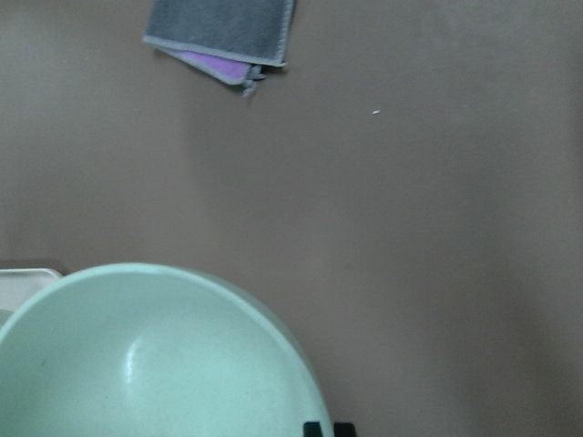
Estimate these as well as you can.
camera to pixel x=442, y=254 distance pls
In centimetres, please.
about 30.7 centimetres
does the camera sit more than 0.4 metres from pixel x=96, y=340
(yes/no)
no
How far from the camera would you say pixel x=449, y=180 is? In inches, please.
about 11.9 inches
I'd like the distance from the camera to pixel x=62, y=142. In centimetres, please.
about 43.1 centimetres
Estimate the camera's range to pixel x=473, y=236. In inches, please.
about 11.7 inches
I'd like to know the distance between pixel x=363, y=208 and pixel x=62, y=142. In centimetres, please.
about 31.7 centimetres
